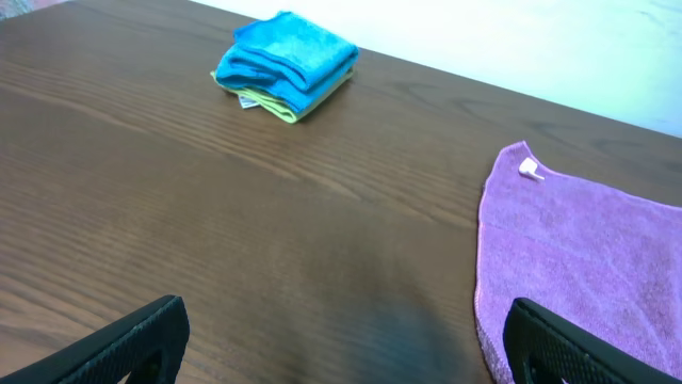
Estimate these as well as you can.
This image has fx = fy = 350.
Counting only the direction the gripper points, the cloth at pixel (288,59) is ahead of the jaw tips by 0.305 m.
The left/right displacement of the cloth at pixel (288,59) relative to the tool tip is 0.056 m to the left.
